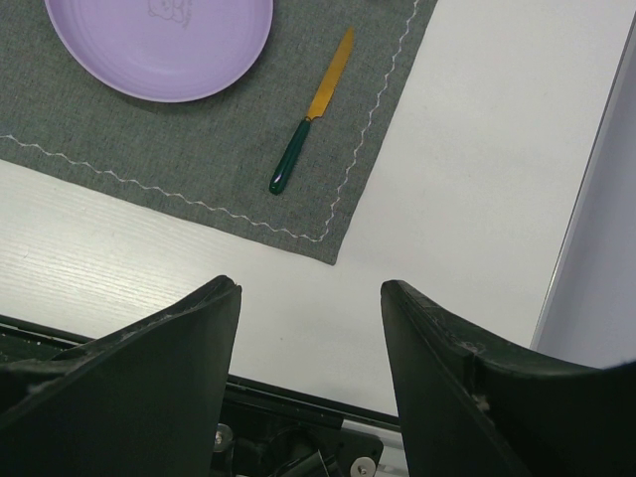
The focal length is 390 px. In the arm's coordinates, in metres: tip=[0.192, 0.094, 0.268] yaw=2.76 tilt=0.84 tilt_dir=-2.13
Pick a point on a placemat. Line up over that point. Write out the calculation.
Placemat: at (197, 161)
Spot straight below the gripper: (264, 242)
Error right in the picture ≈ -0.066 m
Error up in the picture ≈ 0.080 m
Picture right, in the arm's axes = (cos(yaw), sin(yaw)) = (cos(2.76), sin(2.76)) = (-0.928, 0.372)
Picture up, in the arm's axes = (-sin(yaw), cos(yaw)) = (-0.372, -0.928)
Move = error right · picture right + error up · picture up = -0.066 · (-0.928, 0.372) + 0.080 · (-0.372, -0.928) = (0.031, -0.099) m
New position = tip + move = (0.192, 0.094) + (0.031, -0.099) = (0.223, -0.005) m
Distance to move = √(0.031² + (-0.099)²) = 0.104 m
Lined up before moving (within 0.02 m)? 0.104 ≥ 0.02, so no
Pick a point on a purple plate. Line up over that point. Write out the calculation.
Purple plate: at (155, 50)
Spot straight below the gripper: (264, 242)
Error right in the picture ≈ -0.105 m
Error up in the picture ≈ 0.185 m
Picture right, in the arm's axes = (cos(yaw), sin(yaw)) = (cos(2.76), sin(2.76)) = (-0.928, 0.372)
Picture up, in the arm's axes = (-sin(yaw), cos(yaw)) = (-0.372, -0.928)
Move = error right · picture right + error up · picture up = -0.105 · (-0.928, 0.372) + 0.185 · (-0.372, -0.928) = (0.029, -0.211) m
New position = tip + move = (0.192, 0.094) + (0.029, -0.211) = (0.221, -0.117) m
Distance to move = √(0.029² + (-0.211)²) = 0.213 m
Lined up before moving (within 0.02 m)? 0.213 ≥ 0.02, so no
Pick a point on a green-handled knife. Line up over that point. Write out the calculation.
Green-handled knife: at (328, 86)
Spot straight below the gripper: (264, 242)
Error right in the picture ≈ 0.067 m
Error up in the picture ≈ 0.163 m
Picture right, in the arm's axes = (cos(yaw), sin(yaw)) = (cos(2.76), sin(2.76)) = (-0.928, 0.372)
Picture up, in the arm's axes = (-sin(yaw), cos(yaw)) = (-0.372, -0.928)
Move = error right · picture right + error up · picture up = 0.067 · (-0.928, 0.372) + 0.163 · (-0.372, -0.928) = (-0.123, -0.126) m
New position = tip + move = (0.192, 0.094) + (-0.123, -0.126) = (0.069, -0.032) m
Distance to move = √((-0.123)² + (-0.126)²) = 0.176 m
Lined up before moving (within 0.02 m)? 0.176 ≥ 0.02, so no
